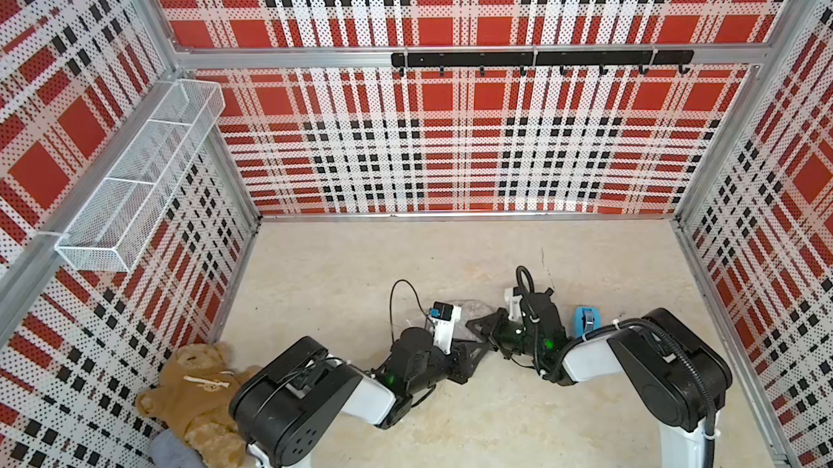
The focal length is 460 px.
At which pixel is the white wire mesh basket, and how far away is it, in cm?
(111, 233), 69.4 cm
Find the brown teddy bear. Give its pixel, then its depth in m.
(194, 372), 0.851 m
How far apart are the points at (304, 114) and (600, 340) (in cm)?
81.2
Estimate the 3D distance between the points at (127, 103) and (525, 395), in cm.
91.4
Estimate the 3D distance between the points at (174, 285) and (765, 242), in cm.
123.7
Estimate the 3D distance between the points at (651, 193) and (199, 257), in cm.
114.7
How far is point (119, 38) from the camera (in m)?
0.79
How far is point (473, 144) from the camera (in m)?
1.13
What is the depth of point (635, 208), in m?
1.27
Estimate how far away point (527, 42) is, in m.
0.92
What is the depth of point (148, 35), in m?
0.86
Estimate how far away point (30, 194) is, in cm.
61.6
